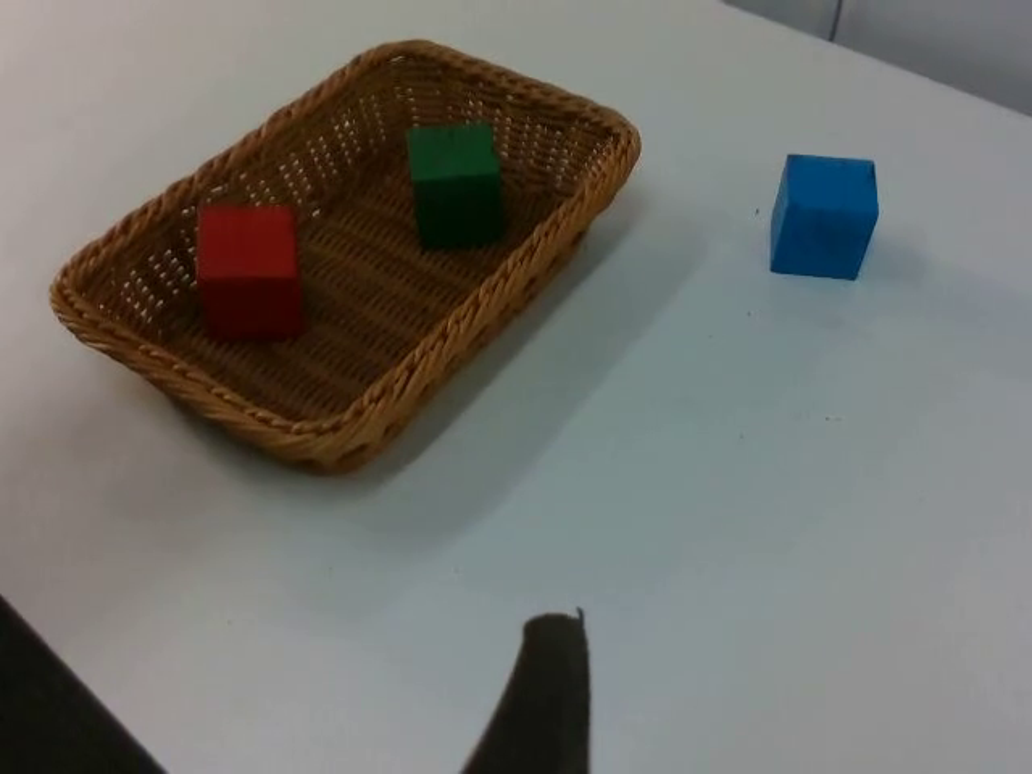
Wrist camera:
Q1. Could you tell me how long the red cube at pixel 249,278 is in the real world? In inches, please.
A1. 2.7

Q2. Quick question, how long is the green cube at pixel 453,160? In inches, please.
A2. 2.7

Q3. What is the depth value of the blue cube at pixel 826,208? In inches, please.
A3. 21.2

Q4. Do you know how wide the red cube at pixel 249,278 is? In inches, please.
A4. 1.9

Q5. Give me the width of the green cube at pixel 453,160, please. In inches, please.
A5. 1.9

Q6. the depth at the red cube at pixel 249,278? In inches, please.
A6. 19.3

